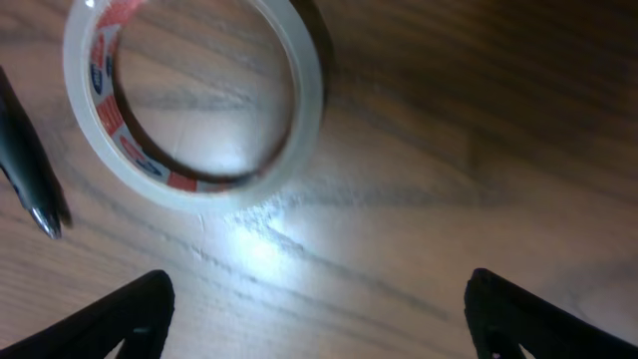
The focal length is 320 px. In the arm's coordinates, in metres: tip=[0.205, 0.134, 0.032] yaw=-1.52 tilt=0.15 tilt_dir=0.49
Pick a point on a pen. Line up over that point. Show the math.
Pen: at (18, 160)
Spot straight below the gripper: (323, 226)
Offset right in the picture ≈ -0.132 m
Offset up in the picture ≈ 0.028 m
Picture right, in the arm's axes = (cos(yaw), sin(yaw)) = (cos(-1.52), sin(-1.52)) = (0.051, -0.999)
Picture up, in the arm's axes = (-sin(yaw), cos(yaw)) = (0.999, 0.051)
Move = offset right × picture right + offset up × picture up = -0.132 × (0.051, -0.999) + 0.028 × (0.999, 0.051) = (0.021, 0.133) m
New position = tip + move = (0.205, 0.134) + (0.021, 0.133) = (0.226, 0.267) m
Distance to move = √(0.021² + 0.133²) = 0.135 m
Lined up already (within 0.02 m)? 0.135 ≥ 0.02, so no
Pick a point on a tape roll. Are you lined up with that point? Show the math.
Tape roll: at (98, 18)
Spot straight below the gripper: (323, 226)
Offset right in the picture ≈ -0.080 m
Offset up in the picture ≈ 0.081 m
Picture right, in the arm's axes = (cos(yaw), sin(yaw)) = (cos(-1.52), sin(-1.52)) = (0.051, -0.999)
Picture up, in the arm's axes = (-sin(yaw), cos(yaw)) = (0.999, 0.051)
Move = offset right × picture right + offset up × picture up = -0.080 × (0.051, -0.999) + 0.081 × (0.999, 0.051) = (0.077, 0.084) m
New position = tip + move = (0.205, 0.134) + (0.077, 0.084) = (0.282, 0.218) m
Distance to move = √(0.077² + 0.084²) = 0.114 m
Lined up (within 0.02 m)? 0.114 ≥ 0.02, so no
